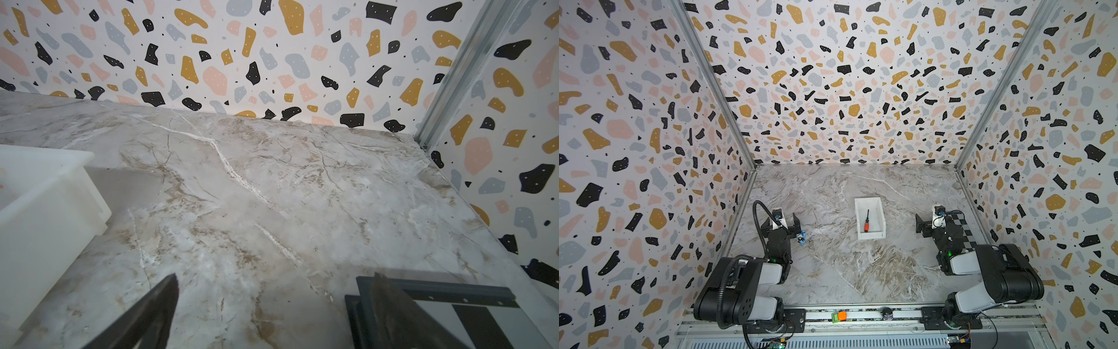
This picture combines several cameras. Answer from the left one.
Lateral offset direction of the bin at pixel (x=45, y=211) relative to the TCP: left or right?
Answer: left
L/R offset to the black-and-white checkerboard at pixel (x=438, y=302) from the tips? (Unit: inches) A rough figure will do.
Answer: right 5 in
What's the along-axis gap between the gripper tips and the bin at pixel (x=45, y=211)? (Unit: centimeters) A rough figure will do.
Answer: about 7 cm
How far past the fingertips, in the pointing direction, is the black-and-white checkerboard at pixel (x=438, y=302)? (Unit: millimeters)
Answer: about 28 mm
